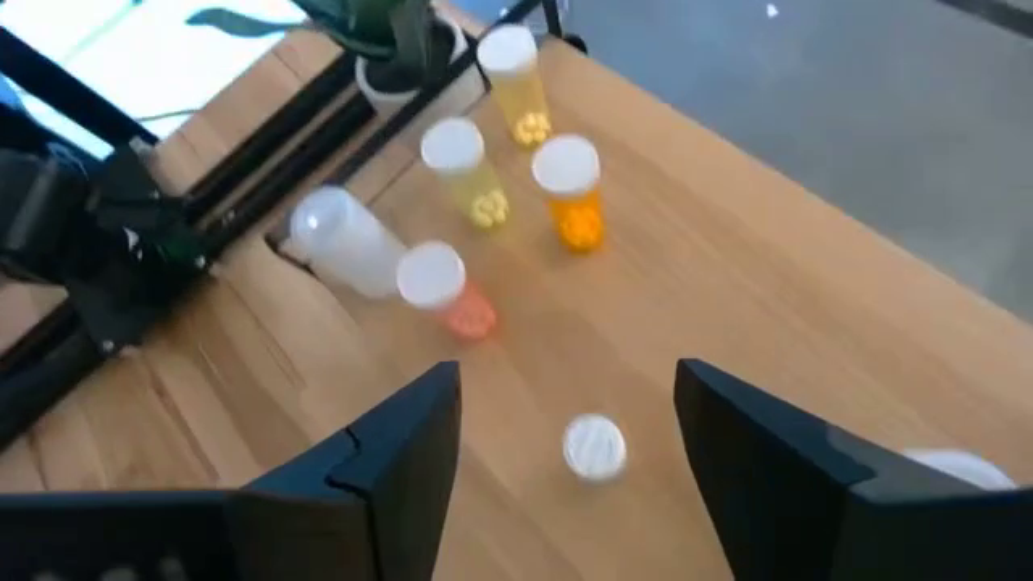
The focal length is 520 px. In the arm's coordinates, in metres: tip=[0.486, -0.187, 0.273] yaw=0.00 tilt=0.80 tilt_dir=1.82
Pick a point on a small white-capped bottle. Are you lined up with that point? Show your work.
Small white-capped bottle: pixel (596, 447)
Where the gripper would land if lowered vertically: (608, 426)
Error right in the image ≈ -0.004 m
Error up in the image ≈ -0.006 m
Image right, in the arm's axes = (cos(yaw), sin(yaw)) = (cos(0.00), sin(0.00)) = (1.000, 0.000)
Image up, in the arm's axes = (-sin(yaw), cos(yaw)) = (0.000, 1.000)
Move = error right × image right + error up × image up = -0.004 × (1.000, 0.000) + (-0.006) × (0.000, 1.000) = (-0.004, -0.006) m
New position = tip + move = (0.486, -0.187) + (-0.004, -0.006) = (0.482, -0.193) m
Length of the move = √((-0.004)² + (-0.006)²) = 0.007 m
Lined up (within 0.02 m)? 0.007 < 0.02, so yes
